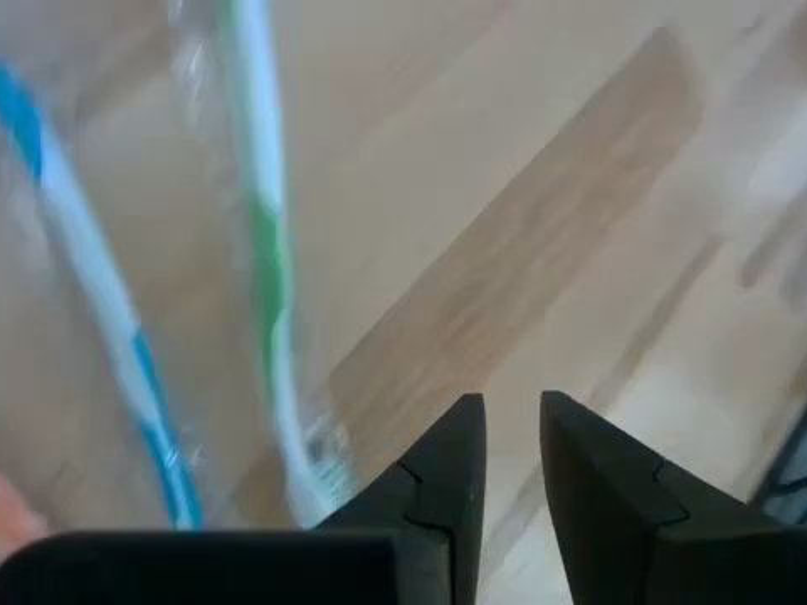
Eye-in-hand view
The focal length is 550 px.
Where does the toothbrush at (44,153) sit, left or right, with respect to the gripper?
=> left
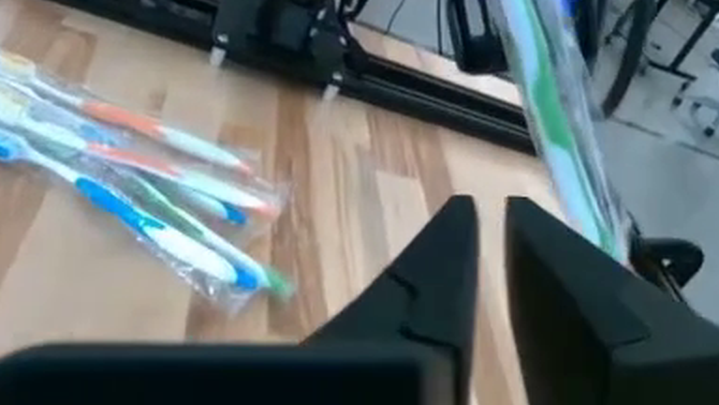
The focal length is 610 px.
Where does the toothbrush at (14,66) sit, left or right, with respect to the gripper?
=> left
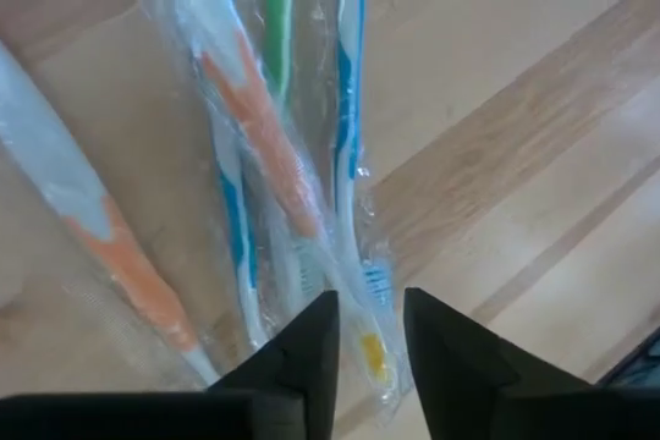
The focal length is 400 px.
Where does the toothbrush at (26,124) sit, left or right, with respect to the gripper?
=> left
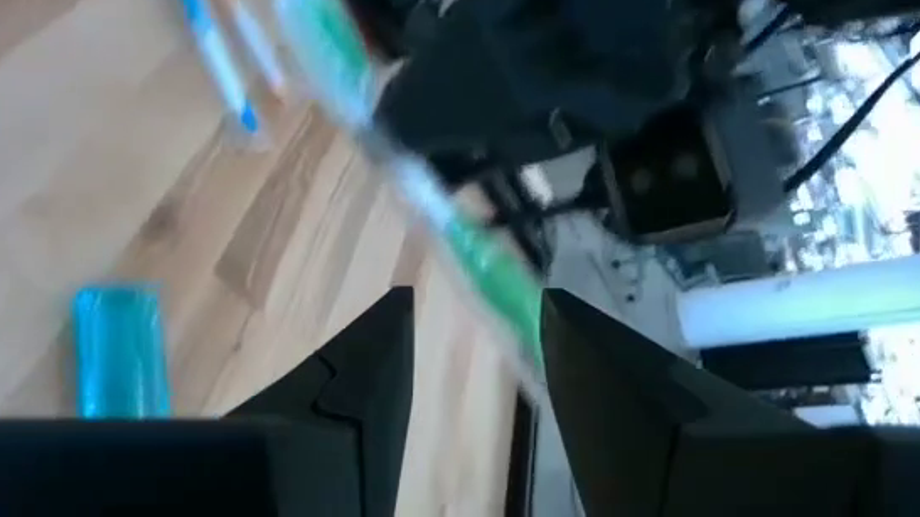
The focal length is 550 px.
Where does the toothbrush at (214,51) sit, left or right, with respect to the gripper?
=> left
